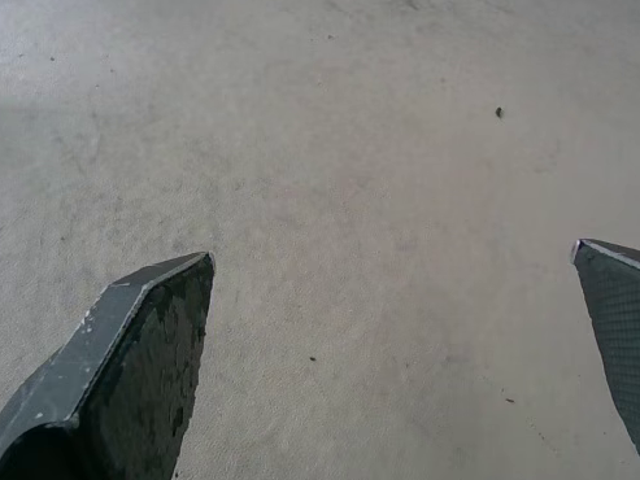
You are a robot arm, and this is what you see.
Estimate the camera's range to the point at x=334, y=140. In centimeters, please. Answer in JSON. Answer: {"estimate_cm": 18}
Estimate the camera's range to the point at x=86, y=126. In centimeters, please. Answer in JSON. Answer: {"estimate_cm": 17}
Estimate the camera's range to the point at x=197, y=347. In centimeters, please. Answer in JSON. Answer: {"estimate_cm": 10}
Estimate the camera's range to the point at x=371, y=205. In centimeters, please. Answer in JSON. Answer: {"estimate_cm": 16}
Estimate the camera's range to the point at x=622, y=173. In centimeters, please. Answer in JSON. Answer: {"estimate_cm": 19}
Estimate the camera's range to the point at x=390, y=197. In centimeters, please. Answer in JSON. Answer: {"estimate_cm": 17}
